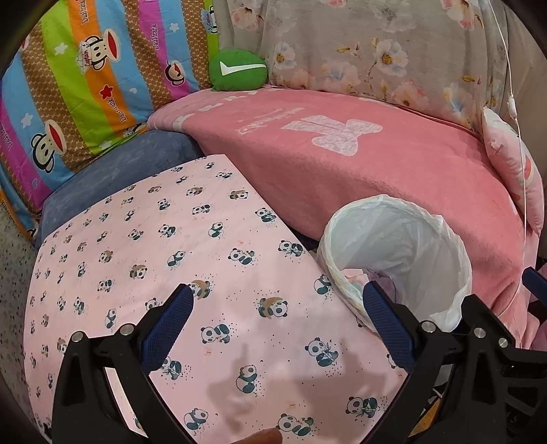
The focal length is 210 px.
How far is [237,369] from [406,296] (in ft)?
1.245

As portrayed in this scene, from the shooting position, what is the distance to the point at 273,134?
1.591ft

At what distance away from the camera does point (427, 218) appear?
30.8 centimetres

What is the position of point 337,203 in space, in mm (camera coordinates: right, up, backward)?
(125, 43, -429)

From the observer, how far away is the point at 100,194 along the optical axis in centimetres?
48.9

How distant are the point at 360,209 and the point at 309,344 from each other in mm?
236

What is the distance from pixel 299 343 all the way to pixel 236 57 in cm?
134.4

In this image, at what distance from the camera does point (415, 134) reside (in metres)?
0.505

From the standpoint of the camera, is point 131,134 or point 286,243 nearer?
point 286,243

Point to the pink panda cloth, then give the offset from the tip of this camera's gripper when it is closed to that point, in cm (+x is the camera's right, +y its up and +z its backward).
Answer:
(154, 246), offset (-20.6, -0.3, -17.6)

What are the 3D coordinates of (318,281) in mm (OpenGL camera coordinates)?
(50, -72, -255)

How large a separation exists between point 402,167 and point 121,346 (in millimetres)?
484

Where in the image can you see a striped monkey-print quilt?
(85,85)

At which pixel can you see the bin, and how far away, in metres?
[441,246], 0.288 metres

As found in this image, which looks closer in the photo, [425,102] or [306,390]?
[306,390]

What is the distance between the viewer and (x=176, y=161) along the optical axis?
2.276 ft

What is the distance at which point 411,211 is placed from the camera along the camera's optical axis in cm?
32.8

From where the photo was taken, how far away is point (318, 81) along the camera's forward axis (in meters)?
0.900

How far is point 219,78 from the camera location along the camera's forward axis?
0.965 meters

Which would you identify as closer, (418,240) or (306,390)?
(306,390)
